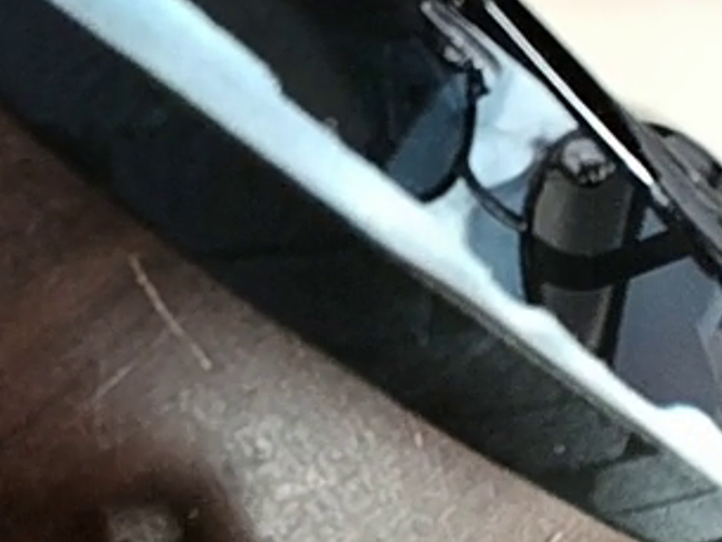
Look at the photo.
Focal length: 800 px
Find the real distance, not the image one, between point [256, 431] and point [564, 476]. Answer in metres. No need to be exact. Approx. 0.05 m
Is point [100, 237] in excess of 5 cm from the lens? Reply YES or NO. YES
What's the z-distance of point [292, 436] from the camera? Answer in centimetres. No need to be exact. Approx. 11 cm
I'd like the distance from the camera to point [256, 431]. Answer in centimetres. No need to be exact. Approx. 11 cm
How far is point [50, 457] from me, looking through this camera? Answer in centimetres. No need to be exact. Approx. 10 cm
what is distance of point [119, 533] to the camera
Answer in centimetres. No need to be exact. Approx. 10 cm
